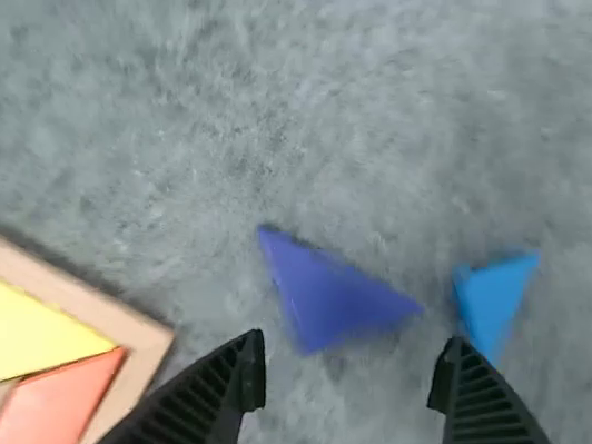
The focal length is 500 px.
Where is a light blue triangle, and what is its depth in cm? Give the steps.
Position in the image: (492, 294)
Edges: (454, 283), (518, 309)
Span in the image = sqrt((518 - 454)^2 + (309 - 283)^2) = 69 px
Real span ≈ 2.5 cm
Depth = focal length * real span / span in the image = 500 * 2.5 / 69 = 18.1 cm
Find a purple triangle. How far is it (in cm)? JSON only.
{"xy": [331, 294], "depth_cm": 17.8}
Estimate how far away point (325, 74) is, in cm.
18.8
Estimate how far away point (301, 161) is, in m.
0.187
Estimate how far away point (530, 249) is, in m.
0.198
